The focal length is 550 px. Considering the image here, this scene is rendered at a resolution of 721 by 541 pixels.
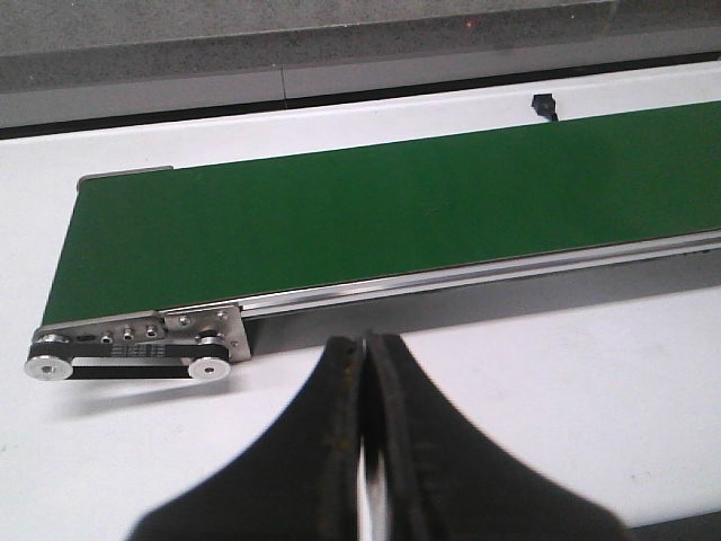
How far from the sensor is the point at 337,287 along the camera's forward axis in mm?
380

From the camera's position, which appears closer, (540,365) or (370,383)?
(370,383)

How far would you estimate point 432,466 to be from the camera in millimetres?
71

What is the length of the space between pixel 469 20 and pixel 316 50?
0.167 meters

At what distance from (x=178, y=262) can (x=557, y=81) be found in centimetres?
50.1

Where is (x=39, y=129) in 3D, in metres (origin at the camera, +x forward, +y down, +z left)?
(0.632, -0.132, 0.365)

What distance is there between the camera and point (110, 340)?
367 mm

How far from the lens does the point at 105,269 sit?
394 millimetres

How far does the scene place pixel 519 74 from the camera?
2.187 ft

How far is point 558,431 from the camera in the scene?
0.373 meters

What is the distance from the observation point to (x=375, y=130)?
2.019ft

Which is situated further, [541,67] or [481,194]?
[541,67]

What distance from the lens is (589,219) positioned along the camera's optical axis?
411 millimetres

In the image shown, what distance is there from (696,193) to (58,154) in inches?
24.15

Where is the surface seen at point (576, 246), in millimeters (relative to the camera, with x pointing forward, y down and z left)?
(393, 1, -152)

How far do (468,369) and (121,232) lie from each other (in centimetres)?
27.9

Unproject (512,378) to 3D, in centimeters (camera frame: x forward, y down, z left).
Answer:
(40.1, 9.6, -10.9)

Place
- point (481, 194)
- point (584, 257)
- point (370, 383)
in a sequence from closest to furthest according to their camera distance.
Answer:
point (370, 383) < point (584, 257) < point (481, 194)

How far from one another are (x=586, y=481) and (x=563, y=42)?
19.06 inches

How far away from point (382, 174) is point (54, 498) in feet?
1.059

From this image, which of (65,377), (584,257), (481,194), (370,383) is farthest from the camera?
(481,194)

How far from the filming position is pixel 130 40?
1.884ft

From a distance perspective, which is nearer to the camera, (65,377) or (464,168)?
(65,377)
